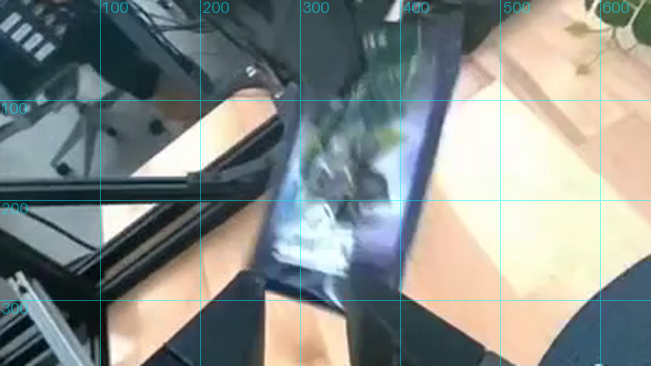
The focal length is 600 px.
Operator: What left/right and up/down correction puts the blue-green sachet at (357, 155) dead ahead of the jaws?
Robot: 1.4 centimeters to the right / 1.7 centimeters up.
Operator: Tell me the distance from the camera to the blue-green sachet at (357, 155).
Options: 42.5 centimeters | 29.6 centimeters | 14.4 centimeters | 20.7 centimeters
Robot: 14.4 centimeters
